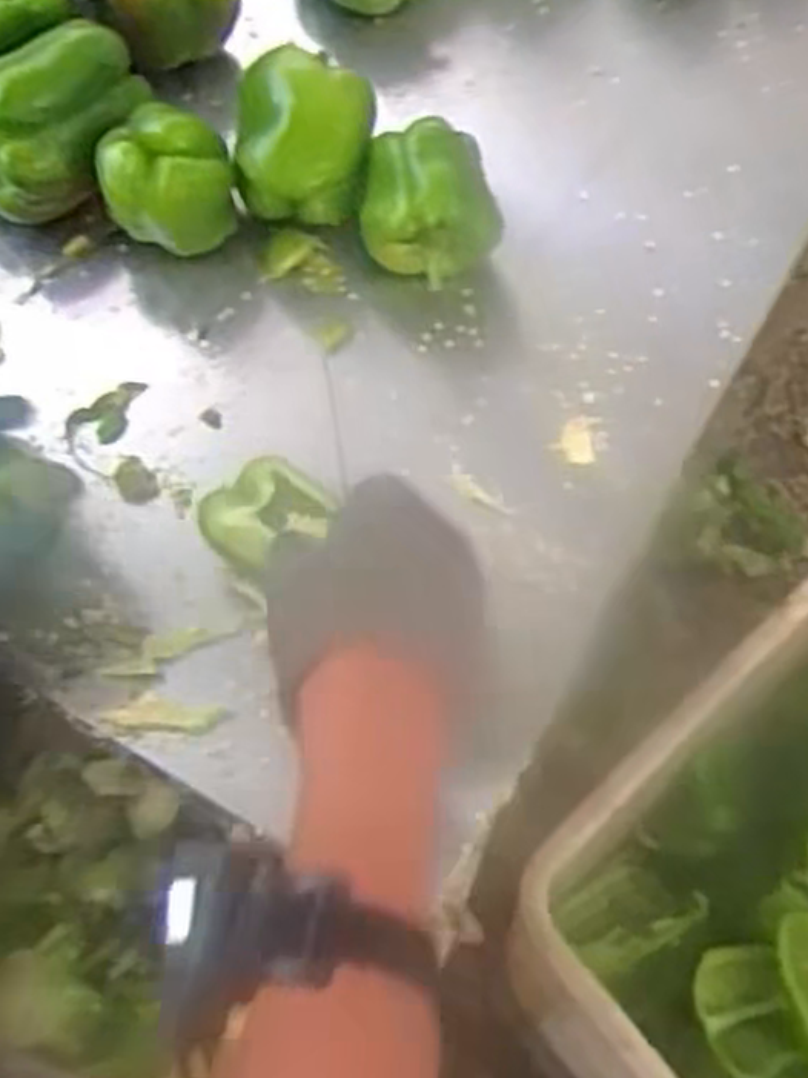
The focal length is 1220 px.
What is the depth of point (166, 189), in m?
0.713
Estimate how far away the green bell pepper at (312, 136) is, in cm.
76.5
